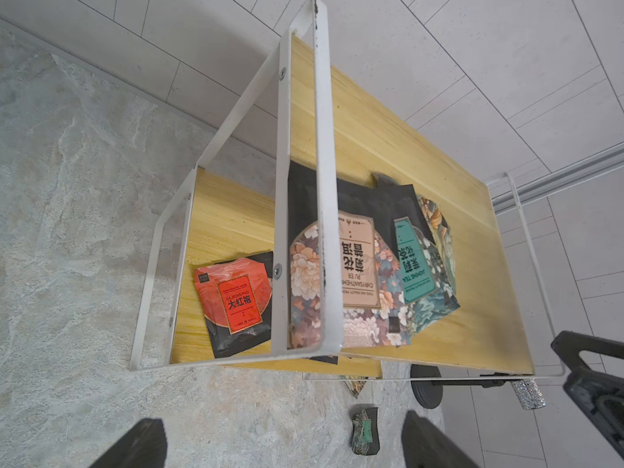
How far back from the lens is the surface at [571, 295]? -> 66.8 centimeters.
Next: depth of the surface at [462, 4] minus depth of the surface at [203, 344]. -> 18.7 centimeters.
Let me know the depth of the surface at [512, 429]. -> 66.9 centimeters.
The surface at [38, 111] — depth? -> 37.6 centimeters.
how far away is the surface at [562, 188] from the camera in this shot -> 73.5 centimeters.
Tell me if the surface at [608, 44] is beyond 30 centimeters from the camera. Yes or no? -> Yes.
